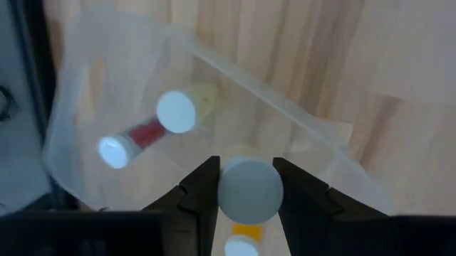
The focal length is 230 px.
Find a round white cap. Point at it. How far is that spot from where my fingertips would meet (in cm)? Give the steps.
Where the fingertips would meet: at (250, 170), depth ~ 11.0 cm
Round white cap: at (176, 109), depth ~ 13.8 cm
Forward = object depth - fingertip depth = 13.8 - 11.0 = 2.8 cm
Right of the fingertips ~ -4.2 cm
Down from the fingertips ~ -3.2 cm
Straight-line distance = sqrt(forward**2 + right**2 + down**2) = sqrt(2.8**2 + (-4.2)**2 + (-3.2)**2) = 6.0 cm
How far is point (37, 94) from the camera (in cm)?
23.2
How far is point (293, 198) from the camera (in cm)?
8.0
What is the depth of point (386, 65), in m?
0.158
